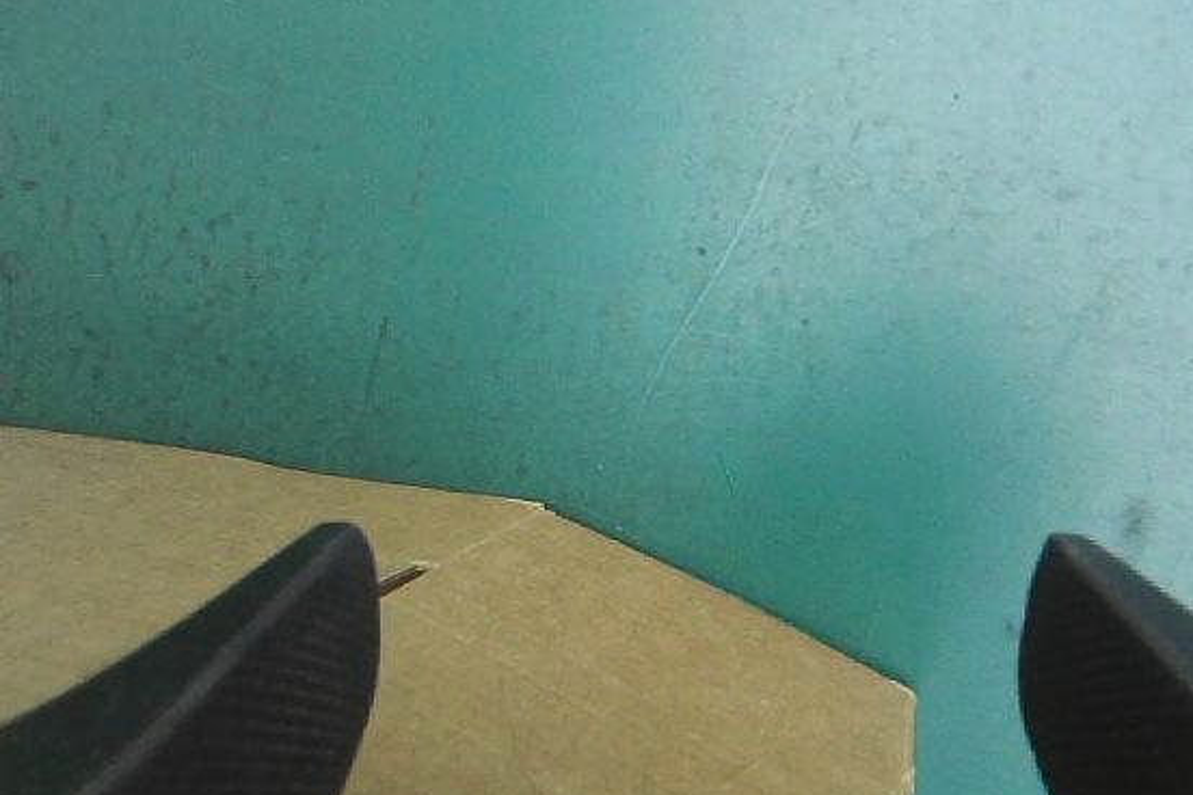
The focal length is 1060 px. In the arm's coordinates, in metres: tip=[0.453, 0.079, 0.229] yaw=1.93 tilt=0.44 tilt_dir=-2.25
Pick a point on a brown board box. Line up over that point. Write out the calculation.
Brown board box: pixel (766, 774)
Going straight down, the gripper lands at: (829, 465)
Offset right in the picture ≈ -0.003 m
Offset up in the picture ≈ -0.046 m
Picture right, in the arm's axes = (cos(yaw), sin(yaw)) = (cos(1.93), sin(1.93)) = (-0.352, 0.936)
Picture up, in the arm's axes = (-sin(yaw), cos(yaw)) = (-0.936, -0.352)
Move = offset right * picture right + offset up * picture up = -0.003 * (-0.352, 0.936) + (-0.046) * (-0.936, -0.352) = (0.044, 0.013) m
New position = tip + move = (0.453, 0.079) + (0.044, 0.013) = (0.497, 0.092) m
Length of the move = sqrt(0.044^2 + 0.013^2) = 0.046 m
Lined up already (within 0.02 m)? 0.046 >= 0.02, so no
